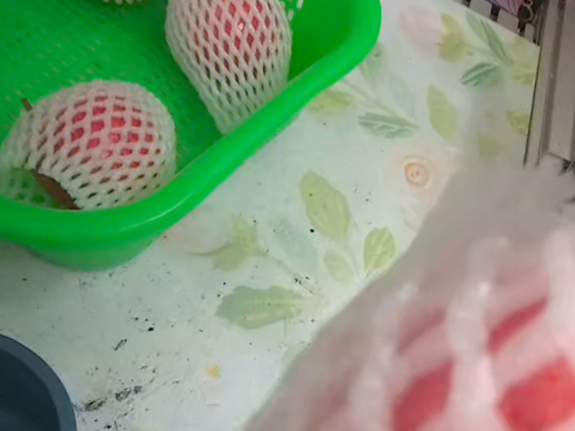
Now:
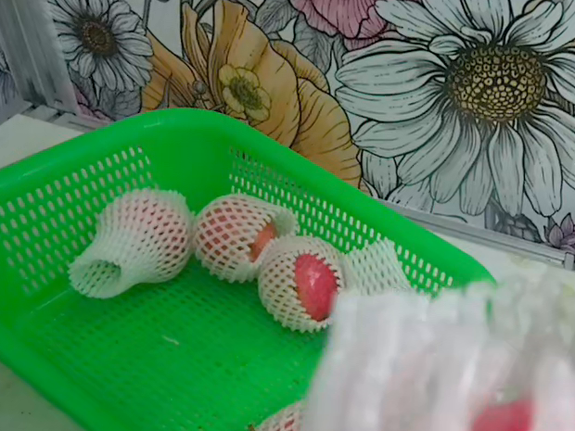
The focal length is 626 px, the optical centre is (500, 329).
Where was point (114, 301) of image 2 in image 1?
out of view
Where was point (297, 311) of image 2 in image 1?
out of view
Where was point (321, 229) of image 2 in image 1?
out of view
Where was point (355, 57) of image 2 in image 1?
out of view
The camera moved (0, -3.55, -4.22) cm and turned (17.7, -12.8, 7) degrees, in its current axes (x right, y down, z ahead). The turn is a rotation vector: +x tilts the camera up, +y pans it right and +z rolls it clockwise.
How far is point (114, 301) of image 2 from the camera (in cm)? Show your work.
Same point in image 1: out of view, so can't triangulate
Depth by eye ≈ 52.1 cm
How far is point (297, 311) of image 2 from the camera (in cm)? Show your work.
Same point in image 1: out of view, so can't triangulate
Depth by eye ≈ 49.4 cm
